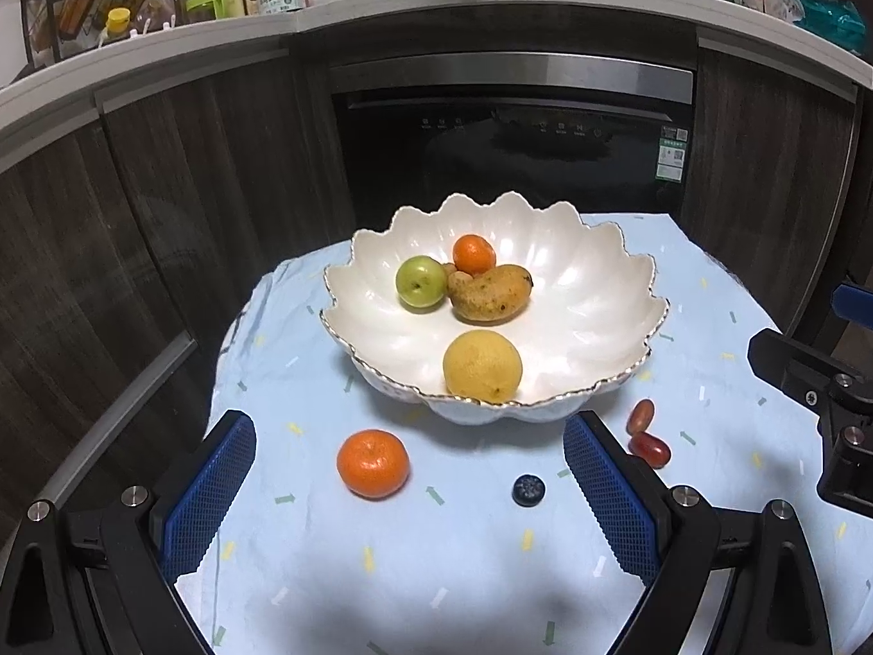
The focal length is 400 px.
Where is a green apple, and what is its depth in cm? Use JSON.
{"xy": [419, 277], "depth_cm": 35.2}
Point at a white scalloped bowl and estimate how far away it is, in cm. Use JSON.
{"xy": [583, 332], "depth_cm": 32.4}
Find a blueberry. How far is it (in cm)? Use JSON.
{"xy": [529, 489], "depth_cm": 21.9}
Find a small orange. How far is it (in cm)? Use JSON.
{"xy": [373, 462], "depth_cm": 22.6}
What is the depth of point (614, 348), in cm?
28.6
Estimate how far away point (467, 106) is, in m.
0.548
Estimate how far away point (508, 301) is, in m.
0.332
